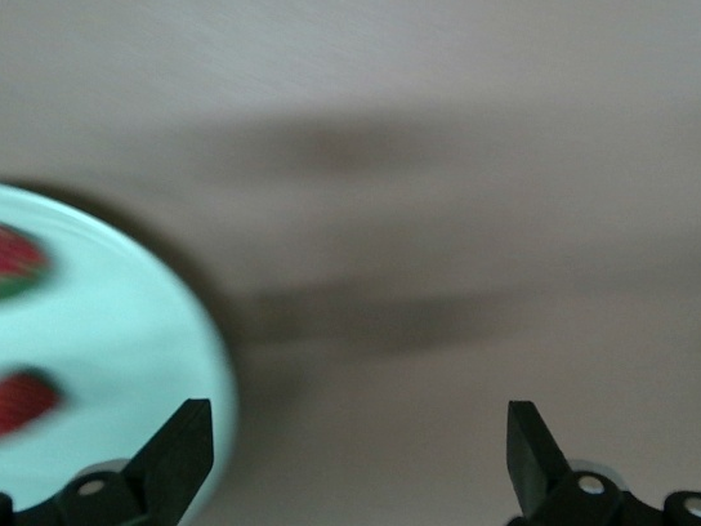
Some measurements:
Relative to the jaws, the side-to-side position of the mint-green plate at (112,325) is 12.2 centimeters to the left.
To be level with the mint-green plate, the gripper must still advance 7.1 centimeters.
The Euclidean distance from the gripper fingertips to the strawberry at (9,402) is 17.0 centimeters.
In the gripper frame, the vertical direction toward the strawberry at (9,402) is down.
